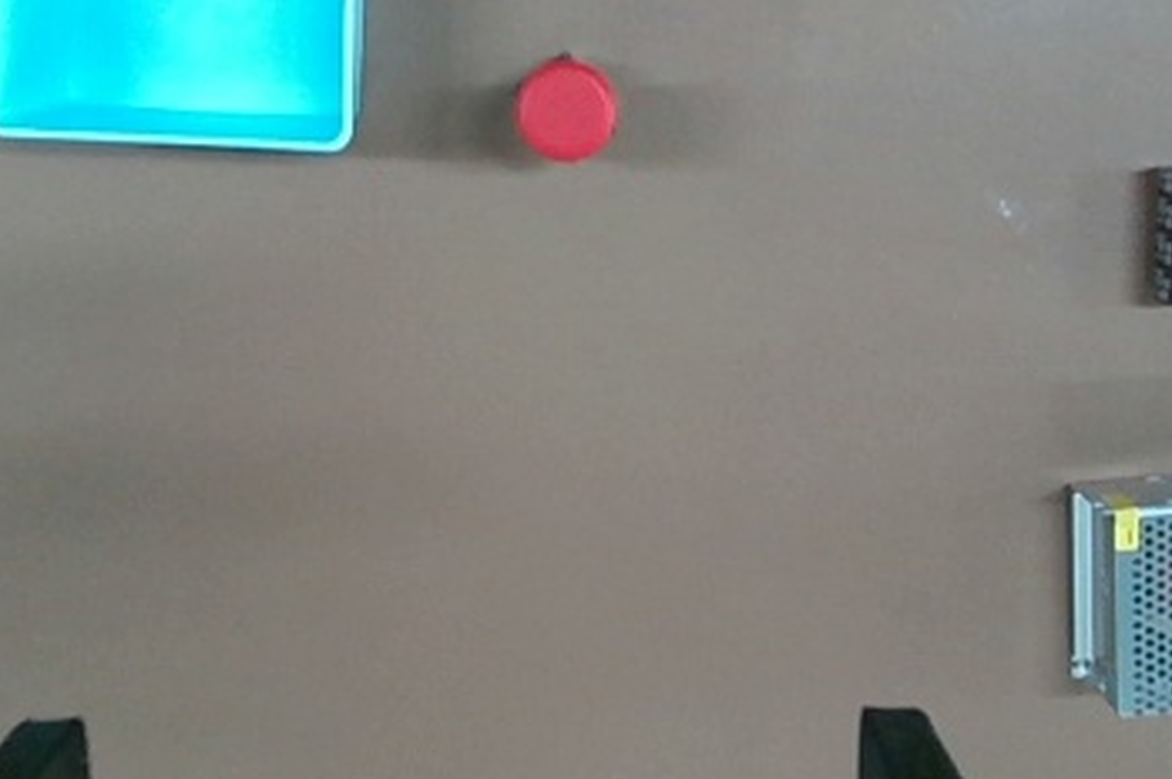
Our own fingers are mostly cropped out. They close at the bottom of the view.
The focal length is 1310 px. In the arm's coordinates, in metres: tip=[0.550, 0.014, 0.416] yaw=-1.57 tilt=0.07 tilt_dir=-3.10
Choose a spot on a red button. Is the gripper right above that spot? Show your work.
Red button: at (565, 102)
Where the gripper would land: (539, 245)
Gap right in the picture ≈ 0.013 m
Gap up in the picture ≈ 0.067 m
Picture right, in the arm's axes = (cos(yaw), sin(yaw)) = (cos(-1.57), sin(-1.57)) = (0.001, -1.000)
Picture up, in the arm's axes = (-sin(yaw), cos(yaw)) = (1.000, 0.001)
Move = gap right · picture right + gap up · picture up = 0.013 · (0.001, -1.000) + 0.067 · (1.000, 0.001) = (0.067, -0.013) m
New position = tip + move = (0.550, 0.014) + (0.067, -0.013) = (0.617, 0.001) m
Distance to move = √(0.067² + (-0.013)²) = 0.068 m
Lined up (within 0.02 m)? 0.068 ≥ 0.02, so no
